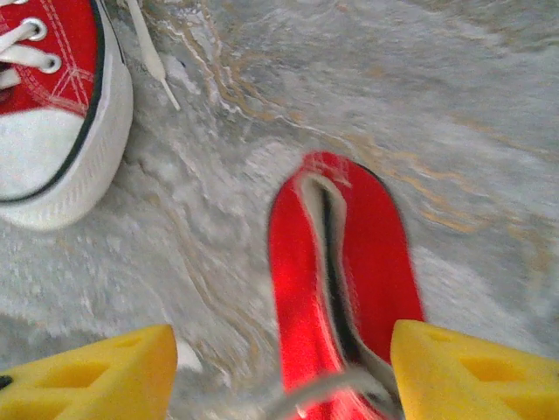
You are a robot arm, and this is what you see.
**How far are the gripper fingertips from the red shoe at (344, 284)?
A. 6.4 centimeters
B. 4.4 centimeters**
B

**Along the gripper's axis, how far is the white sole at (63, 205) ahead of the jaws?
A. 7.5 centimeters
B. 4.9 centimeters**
A

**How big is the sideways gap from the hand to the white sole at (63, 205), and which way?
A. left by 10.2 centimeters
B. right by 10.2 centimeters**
A

